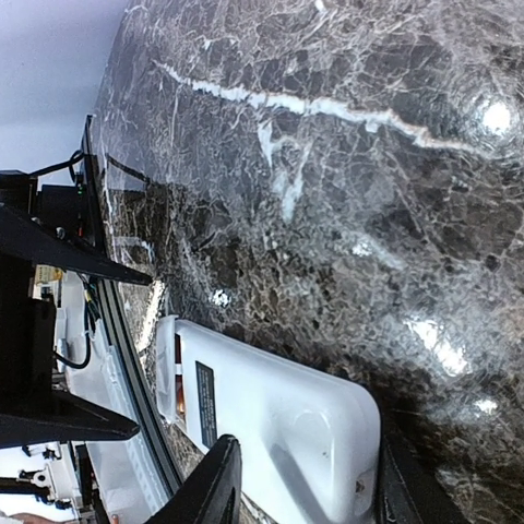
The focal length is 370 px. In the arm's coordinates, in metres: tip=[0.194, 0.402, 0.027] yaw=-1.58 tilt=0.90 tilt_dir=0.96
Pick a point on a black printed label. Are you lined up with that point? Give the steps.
Black printed label: pixel (205, 376)
Going straight down, the gripper lands at: (309, 452)
Gap right in the image ≈ -0.054 m
Gap up in the image ≈ 0.011 m
Image right, in the arm's axes = (cos(yaw), sin(yaw)) = (cos(-1.58), sin(-1.58)) = (-0.009, -1.000)
Image up, in the arm's axes = (-sin(yaw), cos(yaw)) = (1.000, -0.009)
Move = gap right * image right + gap up * image up = -0.054 * (-0.009, -1.000) + 0.011 * (1.000, -0.009) = (0.011, 0.054) m
New position = tip + move = (0.194, 0.402) + (0.011, 0.054) = (0.205, 0.456) m
Distance to move = sqrt(0.011^2 + 0.054^2) = 0.055 m
Lined up (within 0.02 m)? 0.055 >= 0.02, so no
